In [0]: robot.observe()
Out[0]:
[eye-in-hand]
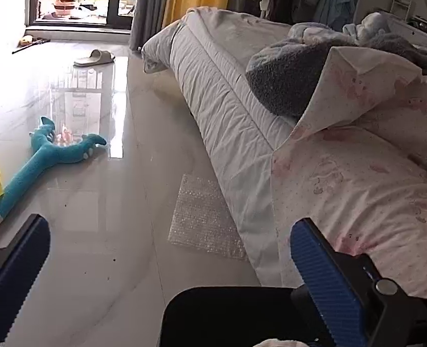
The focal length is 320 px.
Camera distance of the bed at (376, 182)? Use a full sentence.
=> The bed at (376, 182) is at a depth of 14.9 inches.
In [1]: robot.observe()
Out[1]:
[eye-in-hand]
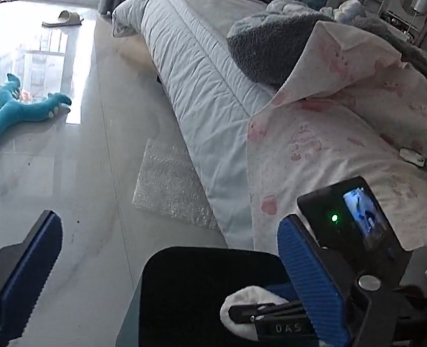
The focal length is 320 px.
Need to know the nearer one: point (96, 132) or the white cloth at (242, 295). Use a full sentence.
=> Between point (96, 132) and the white cloth at (242, 295), the one closer to the camera is the white cloth at (242, 295).
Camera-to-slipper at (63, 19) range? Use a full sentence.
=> In camera coordinates, the slipper at (63, 19) has a depth of 55.5 inches.
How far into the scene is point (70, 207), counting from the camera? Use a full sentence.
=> The depth of point (70, 207) is 26.8 inches.
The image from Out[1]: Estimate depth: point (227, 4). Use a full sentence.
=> The camera sees point (227, 4) at a depth of 33.5 inches.
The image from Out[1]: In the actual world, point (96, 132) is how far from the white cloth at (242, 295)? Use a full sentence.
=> The white cloth at (242, 295) lies at a distance from point (96, 132) of about 29.9 inches.
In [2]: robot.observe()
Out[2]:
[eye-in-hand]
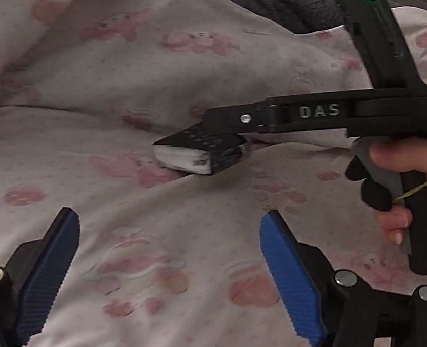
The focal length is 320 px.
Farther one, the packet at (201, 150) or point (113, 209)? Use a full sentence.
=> Of the two, the packet at (201, 150) and point (113, 209), the farther is the packet at (201, 150).
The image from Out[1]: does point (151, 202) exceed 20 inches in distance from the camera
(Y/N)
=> Y
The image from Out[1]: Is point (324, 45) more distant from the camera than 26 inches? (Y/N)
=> N
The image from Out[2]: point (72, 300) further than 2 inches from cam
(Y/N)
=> Y
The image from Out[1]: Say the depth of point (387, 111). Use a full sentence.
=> The range from the camera to point (387, 111) is 18.8 inches.
